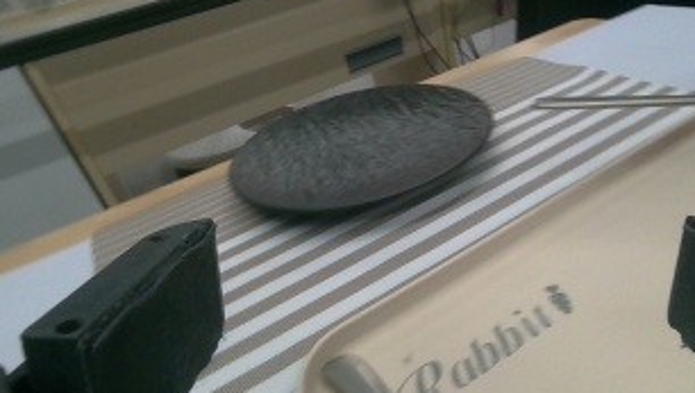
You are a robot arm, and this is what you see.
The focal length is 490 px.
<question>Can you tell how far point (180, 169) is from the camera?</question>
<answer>1.990 metres</answer>
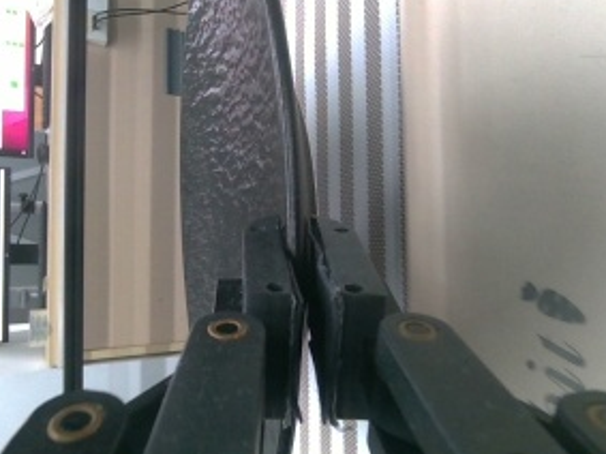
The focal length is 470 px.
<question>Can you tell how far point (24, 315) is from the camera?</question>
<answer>1.593 metres</answer>
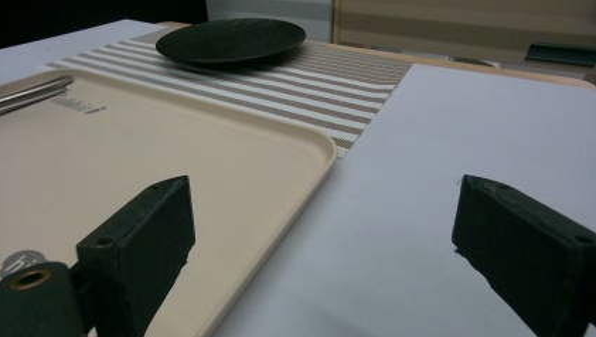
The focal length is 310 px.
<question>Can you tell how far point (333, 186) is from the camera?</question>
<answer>0.216 metres</answer>
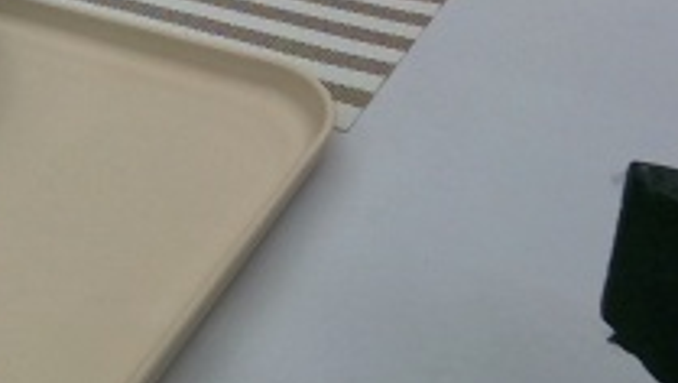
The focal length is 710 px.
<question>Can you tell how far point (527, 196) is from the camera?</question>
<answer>0.223 metres</answer>
